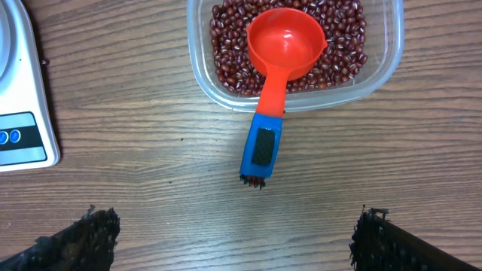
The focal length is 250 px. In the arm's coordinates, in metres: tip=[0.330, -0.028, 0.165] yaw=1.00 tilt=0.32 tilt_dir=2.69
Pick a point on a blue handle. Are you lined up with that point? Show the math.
Blue handle: at (257, 164)
Going straight down, the gripper lands at: (243, 173)
Error right in the picture: about 0.009 m
Error up in the picture: about 0.006 m
Picture right, in the arm's axes = (cos(yaw), sin(yaw)) = (cos(1.00), sin(1.00)) = (0.540, 0.841)
Picture up, in the arm's axes = (-sin(yaw), cos(yaw)) = (-0.841, 0.540)
Move = error right * picture right + error up * picture up = 0.009 * (0.540, 0.841) + 0.006 * (-0.841, 0.540) = (0.000, 0.011) m
Goal = tip + move = (0.330, -0.028) + (0.000, 0.011) = (0.330, -0.017) m
Length of the move = sqrt(0.000^2 + 0.011^2) = 0.011 m
Lined up (within 0.02 m)? 0.011 < 0.02, so yes
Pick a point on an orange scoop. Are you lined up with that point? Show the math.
Orange scoop: at (287, 41)
Going straight down, the gripper lands at: (243, 173)
Error right in the picture: about 0.038 m
Error up in the picture: about 0.107 m
Picture right, in the arm's axes = (cos(yaw), sin(yaw)) = (cos(1.00), sin(1.00)) = (0.540, 0.841)
Picture up, in the arm's axes = (-sin(yaw), cos(yaw)) = (-0.841, 0.540)
Move = error right * picture right + error up * picture up = 0.038 * (0.540, 0.841) + 0.107 * (-0.841, 0.540) = (-0.069, 0.090) m
Goal = tip + move = (0.330, -0.028) + (-0.069, 0.090) = (0.261, 0.062) m
Length of the move = sqrt((-0.069)^2 + 0.090^2) = 0.113 m
Lined up (within 0.02 m)? 0.113 >= 0.02, so no
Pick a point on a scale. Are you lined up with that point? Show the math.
Scale: at (28, 147)
Going straight down, the gripper lands at: (243, 173)
Error right in the picture: about -0.236 m
Error up in the picture: about 0.002 m
Picture right, in the arm's axes = (cos(yaw), sin(yaw)) = (cos(1.00), sin(1.00)) = (0.540, 0.841)
Picture up, in the arm's axes = (-sin(yaw), cos(yaw)) = (-0.841, 0.540)
Move = error right * picture right + error up * picture up = -0.236 * (0.540, 0.841) + 0.002 * (-0.841, 0.540) = (-0.129, -0.197) m
Goal = tip + move = (0.330, -0.028) + (-0.129, -0.197) = (0.201, -0.225) m
Length of the move = sqrt((-0.129)^2 + (-0.197)^2) = 0.235 m
Lined up (within 0.02 m)? 0.235 >= 0.02, so no
